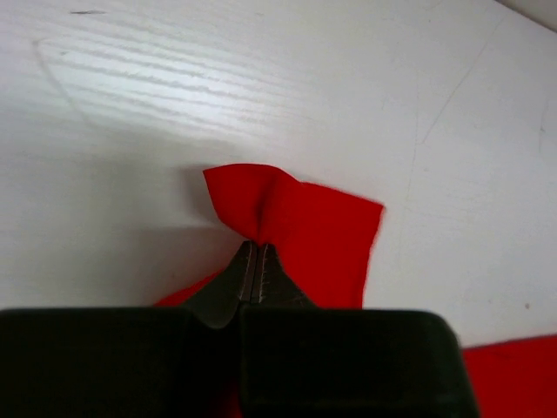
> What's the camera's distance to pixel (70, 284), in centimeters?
I'd say 16.5 centimeters.
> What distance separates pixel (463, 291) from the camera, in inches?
About 10.6 inches.
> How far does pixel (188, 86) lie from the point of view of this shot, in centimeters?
I'd estimate 16.2 centimeters.
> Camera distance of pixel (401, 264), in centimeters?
The camera is 23.8 centimeters from pixel (401, 264).
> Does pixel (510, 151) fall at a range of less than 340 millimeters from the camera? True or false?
True
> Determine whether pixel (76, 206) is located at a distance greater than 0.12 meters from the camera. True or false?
True
